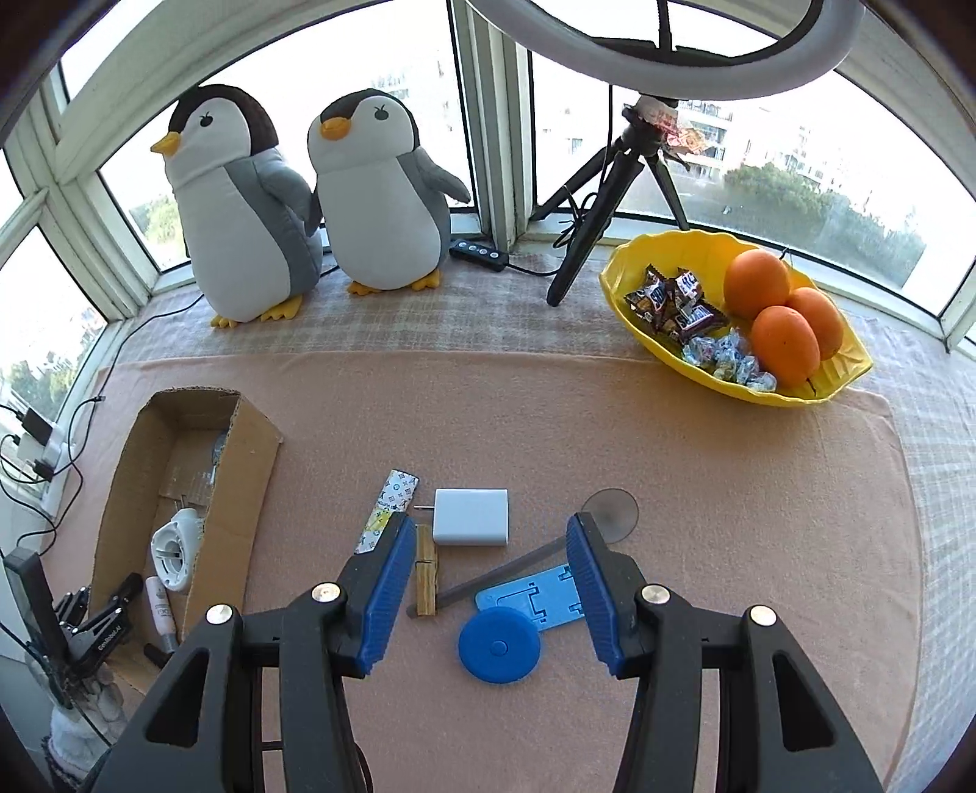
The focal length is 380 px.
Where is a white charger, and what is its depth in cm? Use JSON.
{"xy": [465, 516], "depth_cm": 23.1}
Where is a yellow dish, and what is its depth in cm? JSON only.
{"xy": [706, 254], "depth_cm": 32.5}
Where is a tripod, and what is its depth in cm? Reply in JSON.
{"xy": [642, 138], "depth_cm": 21.9}
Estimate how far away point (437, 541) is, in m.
0.228
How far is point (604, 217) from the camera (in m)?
0.275
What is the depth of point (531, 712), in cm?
18.4
